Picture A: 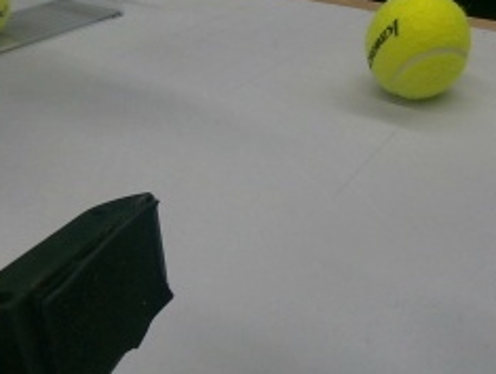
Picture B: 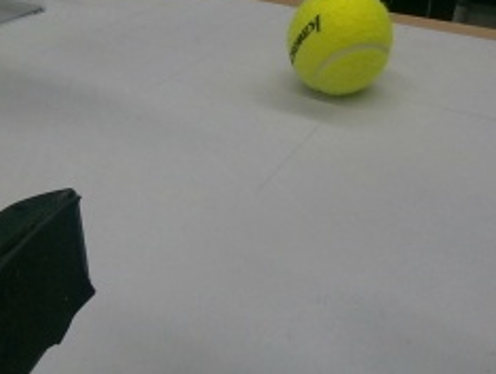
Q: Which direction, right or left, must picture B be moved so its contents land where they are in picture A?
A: Right
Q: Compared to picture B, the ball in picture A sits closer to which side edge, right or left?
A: Right
